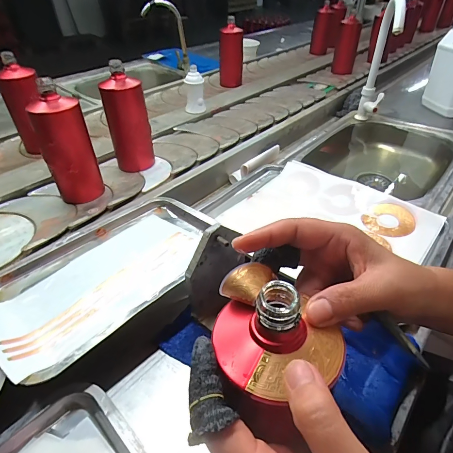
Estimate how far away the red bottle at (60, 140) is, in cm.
57.6
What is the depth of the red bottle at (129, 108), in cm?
67.7
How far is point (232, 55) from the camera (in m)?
1.133
